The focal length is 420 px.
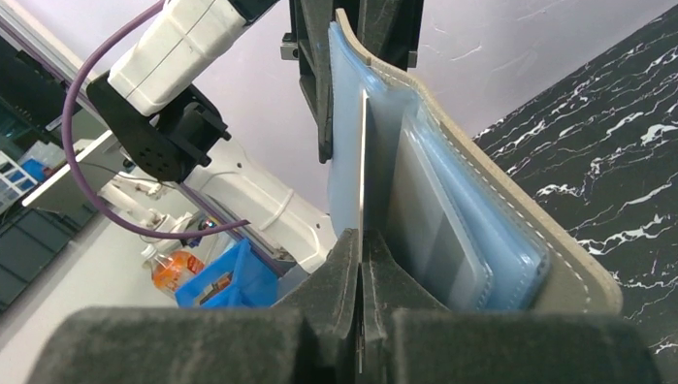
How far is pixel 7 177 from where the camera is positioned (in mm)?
2499

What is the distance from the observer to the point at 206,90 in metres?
0.763

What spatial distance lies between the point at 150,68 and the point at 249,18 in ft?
0.415

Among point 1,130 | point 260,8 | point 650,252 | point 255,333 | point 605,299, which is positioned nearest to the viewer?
point 255,333

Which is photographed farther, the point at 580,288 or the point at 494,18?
the point at 494,18

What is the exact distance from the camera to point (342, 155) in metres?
0.171

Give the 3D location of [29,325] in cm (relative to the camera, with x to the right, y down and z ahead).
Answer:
(-147.0, 63.5, 210.2)

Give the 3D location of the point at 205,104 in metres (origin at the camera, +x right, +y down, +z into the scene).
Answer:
(-0.149, -0.099, 0.480)

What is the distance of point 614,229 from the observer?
0.458 metres

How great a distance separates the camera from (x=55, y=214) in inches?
99.79

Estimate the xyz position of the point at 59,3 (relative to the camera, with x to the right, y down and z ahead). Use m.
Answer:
(-0.446, -0.302, 0.689)

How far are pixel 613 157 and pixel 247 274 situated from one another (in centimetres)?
63.3

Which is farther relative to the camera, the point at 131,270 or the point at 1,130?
the point at 1,130

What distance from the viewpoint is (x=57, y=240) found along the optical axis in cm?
245.2

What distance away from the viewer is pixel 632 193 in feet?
1.560

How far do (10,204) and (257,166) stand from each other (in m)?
2.648

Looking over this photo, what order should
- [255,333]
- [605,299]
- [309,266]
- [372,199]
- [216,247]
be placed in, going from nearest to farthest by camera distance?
[255,333], [605,299], [372,199], [309,266], [216,247]

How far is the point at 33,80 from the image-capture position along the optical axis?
0.755 meters

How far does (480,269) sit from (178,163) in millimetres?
415

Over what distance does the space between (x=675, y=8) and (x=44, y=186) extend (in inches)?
49.75

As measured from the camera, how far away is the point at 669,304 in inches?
14.48

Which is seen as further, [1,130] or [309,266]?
[1,130]

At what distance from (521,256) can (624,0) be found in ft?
2.691
